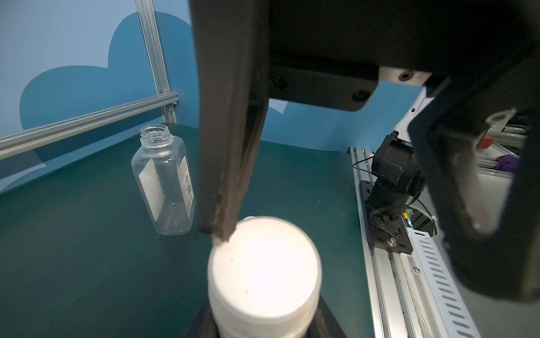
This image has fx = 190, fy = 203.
Operator: Is the gap between the fingertips and the round white plastic cap smaller than 2 centimetres?
Robot: Nope.
